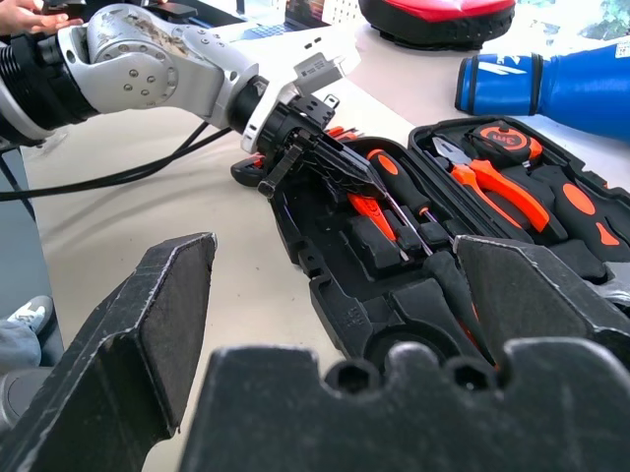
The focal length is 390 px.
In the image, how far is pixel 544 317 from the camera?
6.7cm

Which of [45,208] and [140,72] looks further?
[45,208]

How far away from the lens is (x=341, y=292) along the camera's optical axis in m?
0.256

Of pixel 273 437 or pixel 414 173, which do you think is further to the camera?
pixel 414 173

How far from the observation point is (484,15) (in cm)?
53.3

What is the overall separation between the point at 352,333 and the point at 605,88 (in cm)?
33.2

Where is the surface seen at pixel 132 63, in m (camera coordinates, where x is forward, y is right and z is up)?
(0.245, -0.113, 0.108)

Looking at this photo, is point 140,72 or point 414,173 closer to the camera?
point 140,72

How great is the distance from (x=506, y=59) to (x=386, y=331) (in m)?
0.353

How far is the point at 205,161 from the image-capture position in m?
0.375

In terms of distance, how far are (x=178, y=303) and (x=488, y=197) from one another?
12.64 inches

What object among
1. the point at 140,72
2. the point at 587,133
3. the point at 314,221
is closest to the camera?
the point at 140,72

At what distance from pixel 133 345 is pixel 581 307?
0.071 metres

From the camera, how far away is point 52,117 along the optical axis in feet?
0.851

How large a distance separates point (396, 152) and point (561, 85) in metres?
0.185

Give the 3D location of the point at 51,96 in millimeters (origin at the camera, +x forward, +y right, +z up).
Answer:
(249, -167, 88)

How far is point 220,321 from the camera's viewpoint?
257 mm

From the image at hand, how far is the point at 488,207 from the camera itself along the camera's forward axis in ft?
1.022

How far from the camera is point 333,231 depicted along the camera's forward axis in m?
0.304

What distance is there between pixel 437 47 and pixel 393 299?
0.454m

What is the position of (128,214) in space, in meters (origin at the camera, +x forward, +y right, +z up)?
(0.323, -0.152, 0.015)

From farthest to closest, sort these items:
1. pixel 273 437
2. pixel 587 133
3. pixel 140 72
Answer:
1. pixel 587 133
2. pixel 140 72
3. pixel 273 437

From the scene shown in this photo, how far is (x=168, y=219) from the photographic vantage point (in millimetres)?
321
